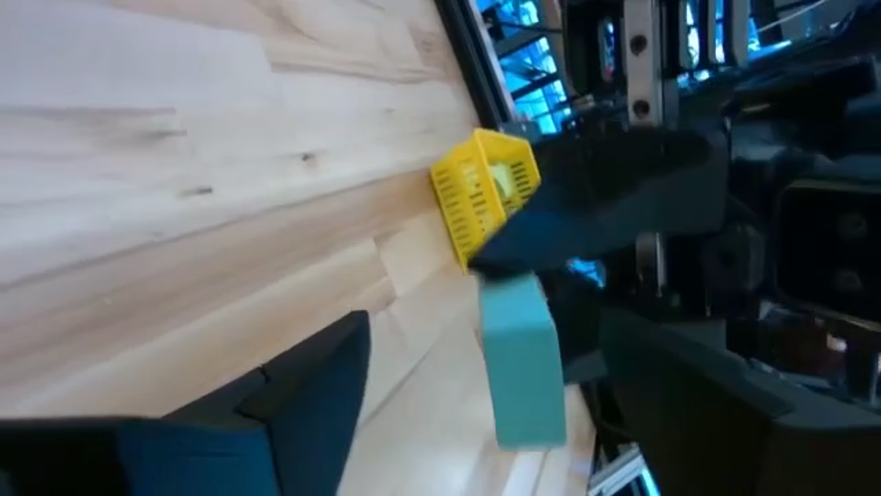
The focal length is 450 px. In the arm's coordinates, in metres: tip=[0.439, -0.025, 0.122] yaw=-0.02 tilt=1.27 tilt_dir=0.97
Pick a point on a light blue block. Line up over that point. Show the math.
Light blue block: at (521, 349)
Spot straight below the gripper: (486, 330)
Offset right in the image ≈ -0.004 m
Offset up in the image ≈ -0.008 m
Image right, in the arm's axes = (cos(yaw), sin(yaw)) = (cos(-0.02), sin(-0.02)) = (1.000, -0.020)
Image up, in the arm's axes = (-sin(yaw), cos(yaw)) = (0.020, 1.000)
Move = offset right × image right + offset up × image up = -0.004 × (1.000, -0.020) + (-0.008) × (0.020, 1.000) = (-0.004, -0.008) m
Goal = tip + move = (0.439, -0.025) + (-0.004, -0.008) = (0.435, -0.033) m
Length of the move = √((-0.004)² + (-0.008)²) = 0.009 m
Lined up already (within 0.02 m)? 0.009 < 0.02, so yes
